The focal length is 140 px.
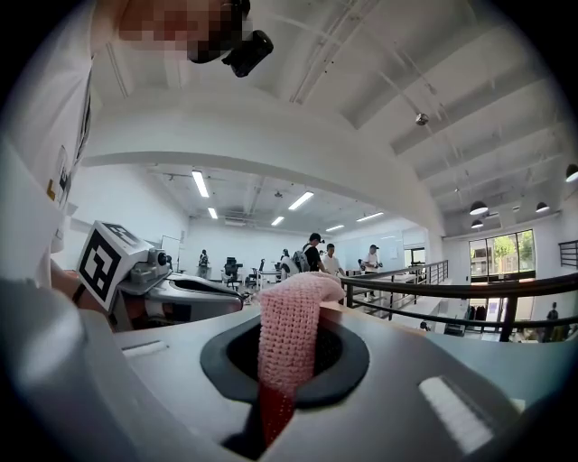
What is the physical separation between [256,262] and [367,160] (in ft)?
18.491

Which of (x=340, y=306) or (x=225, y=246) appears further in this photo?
(x=225, y=246)

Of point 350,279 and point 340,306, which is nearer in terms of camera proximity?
point 340,306

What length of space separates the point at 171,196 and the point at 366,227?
26.223 feet

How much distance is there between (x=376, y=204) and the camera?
218.3 cm

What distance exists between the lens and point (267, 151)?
1.358 m

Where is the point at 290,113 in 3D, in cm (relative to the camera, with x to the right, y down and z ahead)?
(2.3, -169.2, 154.2)

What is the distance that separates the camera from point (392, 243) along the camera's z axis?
189.14 inches

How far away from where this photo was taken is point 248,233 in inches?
246.10

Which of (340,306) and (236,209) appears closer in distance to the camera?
(340,306)

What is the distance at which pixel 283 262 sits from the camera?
2.186m

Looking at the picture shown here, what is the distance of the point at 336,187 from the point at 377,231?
4920 millimetres

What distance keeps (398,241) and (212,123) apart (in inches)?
254.53

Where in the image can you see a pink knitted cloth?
(291, 329)

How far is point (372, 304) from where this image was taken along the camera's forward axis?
1118 millimetres

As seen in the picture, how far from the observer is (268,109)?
4.657ft

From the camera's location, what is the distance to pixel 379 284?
1077 mm

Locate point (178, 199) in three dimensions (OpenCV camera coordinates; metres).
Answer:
(-4.203, -1.311, 4.304)
